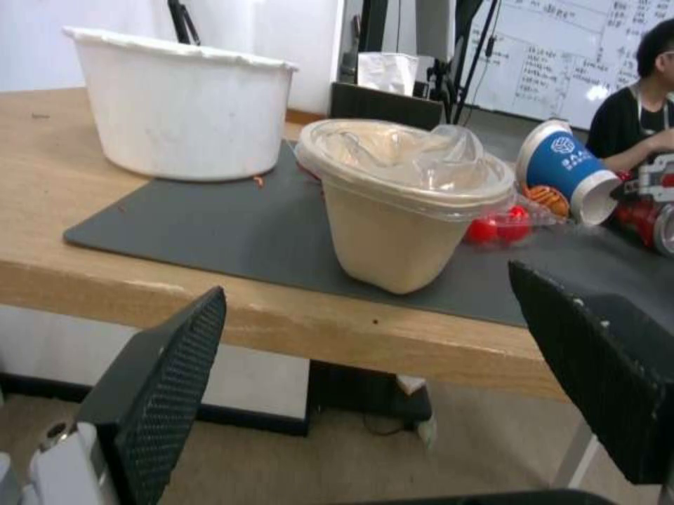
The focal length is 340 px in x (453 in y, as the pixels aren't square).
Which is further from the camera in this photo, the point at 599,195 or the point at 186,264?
the point at 599,195

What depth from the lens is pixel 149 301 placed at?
19.1 centimetres

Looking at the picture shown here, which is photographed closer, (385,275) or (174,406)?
(174,406)

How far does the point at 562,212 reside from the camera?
388mm

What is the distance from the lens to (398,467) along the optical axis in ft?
3.48

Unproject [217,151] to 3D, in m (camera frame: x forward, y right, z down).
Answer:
(0.322, -0.111, -0.073)

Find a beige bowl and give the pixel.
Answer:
[400, 210]

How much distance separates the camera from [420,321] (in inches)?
7.98

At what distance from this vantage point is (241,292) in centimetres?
19.9

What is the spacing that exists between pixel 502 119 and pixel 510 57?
14.44 inches

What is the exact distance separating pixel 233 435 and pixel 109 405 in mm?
1091

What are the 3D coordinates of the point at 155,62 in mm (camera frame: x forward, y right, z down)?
(274, -145, -117)

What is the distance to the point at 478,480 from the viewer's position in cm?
107.7

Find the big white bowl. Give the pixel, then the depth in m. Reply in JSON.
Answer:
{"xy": [182, 111], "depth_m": 0.295}

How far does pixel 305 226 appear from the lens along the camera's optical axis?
285 millimetres

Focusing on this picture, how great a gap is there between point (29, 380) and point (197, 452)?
58.3cm

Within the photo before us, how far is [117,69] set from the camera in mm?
280

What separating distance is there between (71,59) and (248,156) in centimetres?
69.1

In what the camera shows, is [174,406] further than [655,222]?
No
